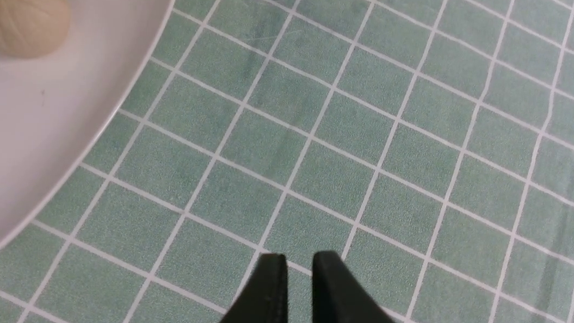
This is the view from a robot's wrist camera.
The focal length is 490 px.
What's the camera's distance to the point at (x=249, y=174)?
30.9 cm
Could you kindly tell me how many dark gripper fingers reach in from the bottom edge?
Two dark gripper fingers reach in from the bottom edge.
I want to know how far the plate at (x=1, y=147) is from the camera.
27.8 cm
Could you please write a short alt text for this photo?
A green surface with a grid of pale lines, with part of a white dish at the left and dark gripper tips at the bottom.
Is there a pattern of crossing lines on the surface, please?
Yes, there is.
